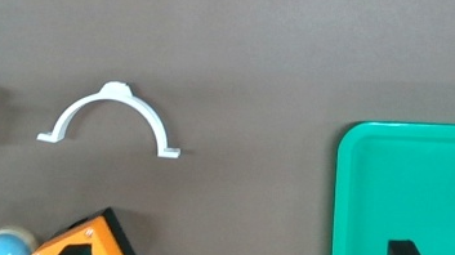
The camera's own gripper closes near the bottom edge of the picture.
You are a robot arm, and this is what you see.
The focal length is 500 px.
To be level with the white curved strip at (114, 92), the gripper must still advance 376 millimetres.
Compared with the jaws, the white curved strip at (114, 92) is off to the left.
